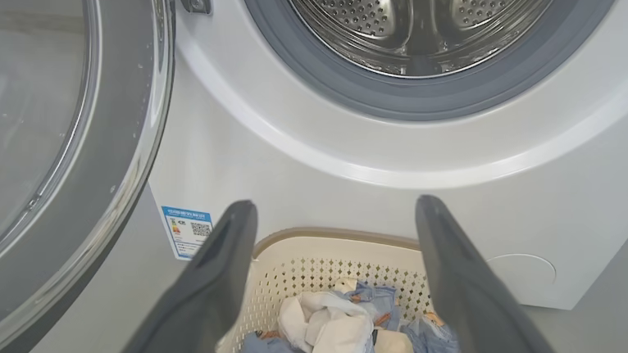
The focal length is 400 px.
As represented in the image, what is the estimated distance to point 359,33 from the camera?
1.287 feet

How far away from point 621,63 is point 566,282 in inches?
11.43

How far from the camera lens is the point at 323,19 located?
1.250 ft

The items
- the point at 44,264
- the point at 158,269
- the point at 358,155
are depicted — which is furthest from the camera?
the point at 158,269

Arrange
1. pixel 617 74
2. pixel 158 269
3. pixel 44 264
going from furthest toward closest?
pixel 158 269, pixel 617 74, pixel 44 264

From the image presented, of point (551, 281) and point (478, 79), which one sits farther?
point (551, 281)

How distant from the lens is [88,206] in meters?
0.22

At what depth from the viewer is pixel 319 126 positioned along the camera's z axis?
16.32 inches

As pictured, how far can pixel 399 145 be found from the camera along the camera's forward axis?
41.5 cm

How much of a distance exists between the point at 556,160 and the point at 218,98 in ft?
1.08

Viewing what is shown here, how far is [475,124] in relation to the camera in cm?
38.3

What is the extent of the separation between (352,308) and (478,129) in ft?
0.75

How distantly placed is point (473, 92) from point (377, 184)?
0.452 feet

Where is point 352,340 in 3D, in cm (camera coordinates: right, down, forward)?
(3.8, 15.9, 40.9)

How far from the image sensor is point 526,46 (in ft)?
1.08

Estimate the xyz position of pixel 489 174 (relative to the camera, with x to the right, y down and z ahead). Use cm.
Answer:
(17.9, -0.2, 40.5)

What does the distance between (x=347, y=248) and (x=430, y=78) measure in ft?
0.74

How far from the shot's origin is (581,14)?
0.966 ft

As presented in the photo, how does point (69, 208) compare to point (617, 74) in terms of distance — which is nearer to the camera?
point (69, 208)

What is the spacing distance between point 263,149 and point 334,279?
198 millimetres

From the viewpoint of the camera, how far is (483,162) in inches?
16.05

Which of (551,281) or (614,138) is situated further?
(551,281)

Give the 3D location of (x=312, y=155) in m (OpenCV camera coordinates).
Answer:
(-0.001, -0.022, 0.431)
